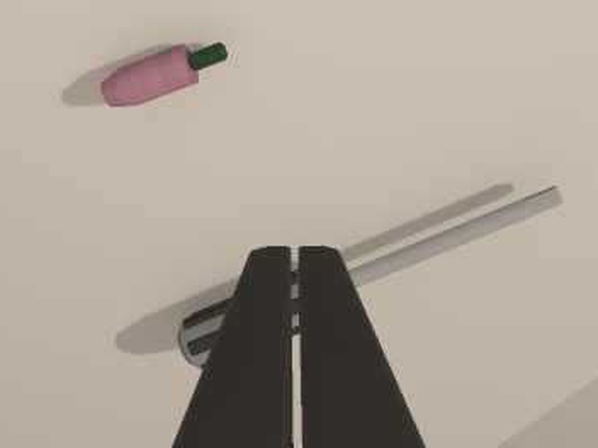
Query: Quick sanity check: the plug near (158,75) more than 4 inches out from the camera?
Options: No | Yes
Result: Yes
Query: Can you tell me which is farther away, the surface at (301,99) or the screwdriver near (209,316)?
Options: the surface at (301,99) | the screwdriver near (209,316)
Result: the screwdriver near (209,316)
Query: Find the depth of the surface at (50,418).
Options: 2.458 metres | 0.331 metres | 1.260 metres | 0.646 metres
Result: 0.331 metres
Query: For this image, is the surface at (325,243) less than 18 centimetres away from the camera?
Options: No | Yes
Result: No
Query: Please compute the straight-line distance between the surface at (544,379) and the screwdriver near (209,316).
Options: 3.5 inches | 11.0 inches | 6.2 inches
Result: 6.2 inches
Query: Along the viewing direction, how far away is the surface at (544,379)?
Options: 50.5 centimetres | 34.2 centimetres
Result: 34.2 centimetres
